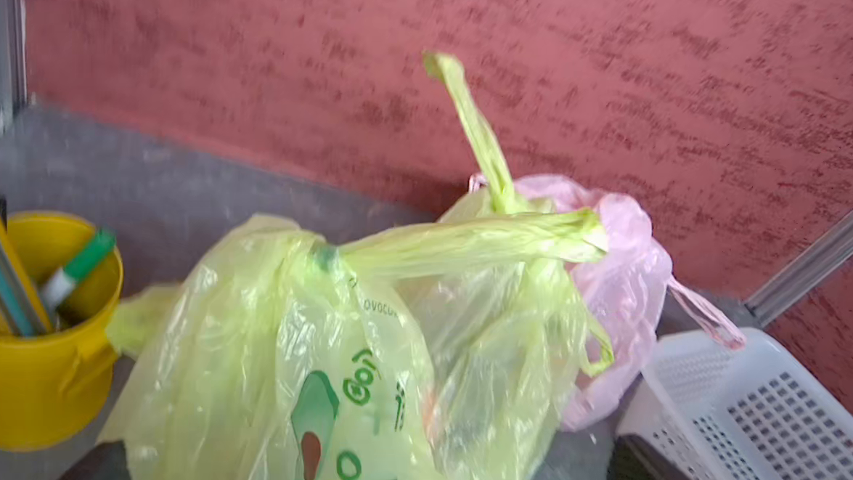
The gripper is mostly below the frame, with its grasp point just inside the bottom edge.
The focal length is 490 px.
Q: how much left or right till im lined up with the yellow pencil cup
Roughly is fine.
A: Best guess: 19cm to the left.
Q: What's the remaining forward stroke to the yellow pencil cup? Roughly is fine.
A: 14cm or so.
